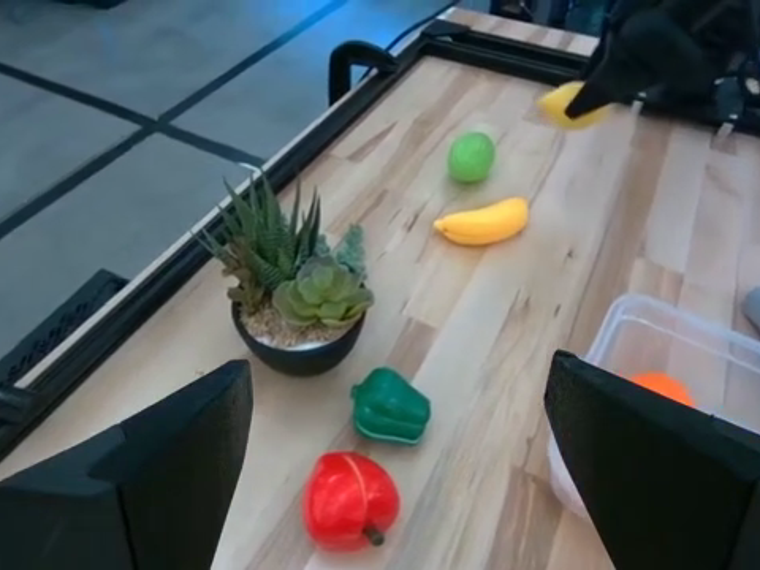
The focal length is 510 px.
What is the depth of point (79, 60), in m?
2.656
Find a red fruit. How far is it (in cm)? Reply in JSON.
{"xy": [352, 497], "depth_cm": 29.9}
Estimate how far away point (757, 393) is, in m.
0.400
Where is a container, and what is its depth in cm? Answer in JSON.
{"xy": [752, 387], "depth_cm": 40.3}
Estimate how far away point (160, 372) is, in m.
0.411
